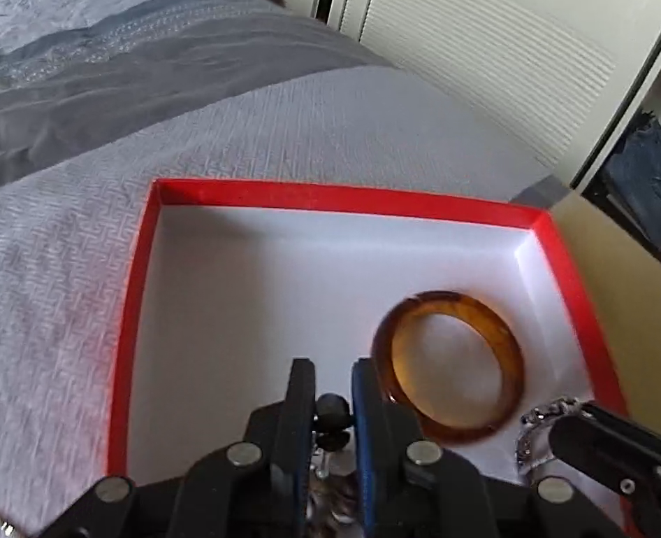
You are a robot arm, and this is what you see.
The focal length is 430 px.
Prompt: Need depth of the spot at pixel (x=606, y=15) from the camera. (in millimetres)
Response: It's roughly 628mm from the lens.

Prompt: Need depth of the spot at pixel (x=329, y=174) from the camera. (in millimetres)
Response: It's roughly 255mm from the lens.

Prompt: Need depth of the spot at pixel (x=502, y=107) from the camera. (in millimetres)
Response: It's roughly 936mm from the lens.

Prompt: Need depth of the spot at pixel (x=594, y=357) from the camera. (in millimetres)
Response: It's roughly 178mm from the lens.

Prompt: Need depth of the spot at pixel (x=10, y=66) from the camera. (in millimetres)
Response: It's roughly 289mm from the lens.

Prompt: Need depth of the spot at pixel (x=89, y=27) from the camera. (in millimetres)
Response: It's roughly 359mm from the lens.

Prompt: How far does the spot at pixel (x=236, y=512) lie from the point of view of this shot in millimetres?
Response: It's roughly 68mm from the lens.

